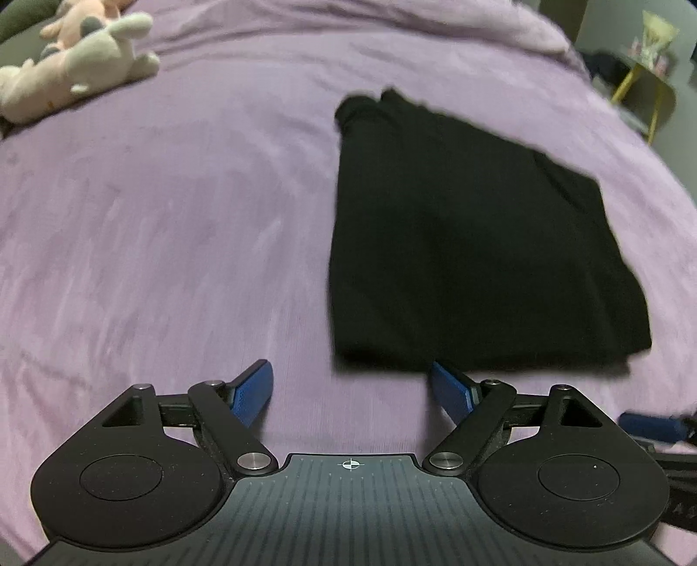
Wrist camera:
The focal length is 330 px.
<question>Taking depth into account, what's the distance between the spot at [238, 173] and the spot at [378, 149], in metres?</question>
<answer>0.117 metres.</answer>
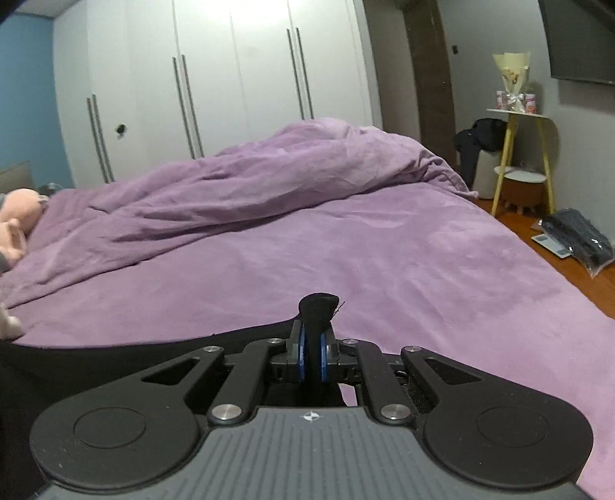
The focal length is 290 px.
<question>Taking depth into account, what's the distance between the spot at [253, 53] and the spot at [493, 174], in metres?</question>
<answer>1.811 metres.</answer>
